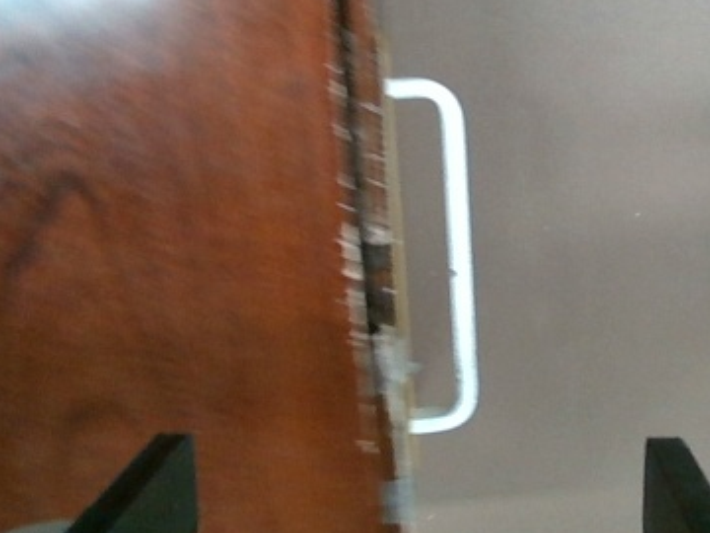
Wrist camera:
Query: whats the distance to the white handle at (x=428, y=419) from the gripper fingers
Roughly is fine.
Result: 38 centimeters
